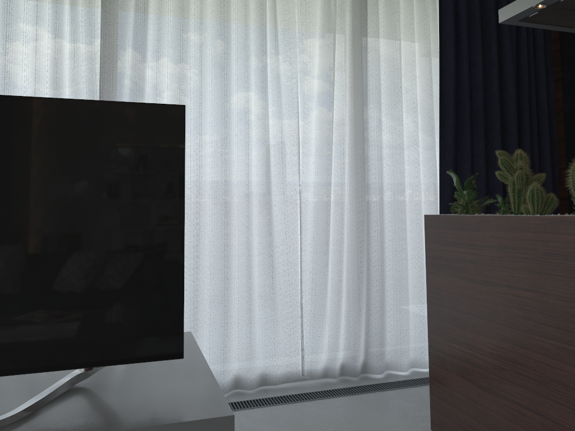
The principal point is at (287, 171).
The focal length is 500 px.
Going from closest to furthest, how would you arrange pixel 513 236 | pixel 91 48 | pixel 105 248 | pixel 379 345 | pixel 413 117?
pixel 105 248 → pixel 513 236 → pixel 91 48 → pixel 379 345 → pixel 413 117

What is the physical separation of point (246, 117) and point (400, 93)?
1.00 metres

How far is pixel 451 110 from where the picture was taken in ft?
10.4

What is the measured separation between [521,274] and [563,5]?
111 cm

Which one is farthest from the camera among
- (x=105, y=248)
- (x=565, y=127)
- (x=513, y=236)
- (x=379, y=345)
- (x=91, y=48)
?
(x=565, y=127)

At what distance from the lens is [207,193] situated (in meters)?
2.77

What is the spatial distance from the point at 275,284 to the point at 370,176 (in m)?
0.88

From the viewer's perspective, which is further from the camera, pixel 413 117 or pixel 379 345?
pixel 413 117

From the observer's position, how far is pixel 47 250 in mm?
1273

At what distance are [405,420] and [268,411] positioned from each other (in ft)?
2.16

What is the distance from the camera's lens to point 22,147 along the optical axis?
1274 millimetres

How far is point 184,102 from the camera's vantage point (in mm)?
2708

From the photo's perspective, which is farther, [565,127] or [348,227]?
[565,127]

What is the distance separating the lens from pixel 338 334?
9.46ft

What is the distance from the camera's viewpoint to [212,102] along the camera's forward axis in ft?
9.26

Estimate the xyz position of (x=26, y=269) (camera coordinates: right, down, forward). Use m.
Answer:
(-0.66, 0.25, 1.25)

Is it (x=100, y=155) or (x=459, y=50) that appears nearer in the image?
(x=100, y=155)

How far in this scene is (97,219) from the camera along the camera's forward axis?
4.31ft

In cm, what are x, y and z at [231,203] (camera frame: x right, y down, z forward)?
(-31, 18, 276)

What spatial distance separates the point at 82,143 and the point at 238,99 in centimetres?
160

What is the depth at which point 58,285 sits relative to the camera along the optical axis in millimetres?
1275

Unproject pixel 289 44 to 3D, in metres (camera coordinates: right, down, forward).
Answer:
(0.01, -0.75, 2.94)

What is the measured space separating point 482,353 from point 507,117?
6.27 ft
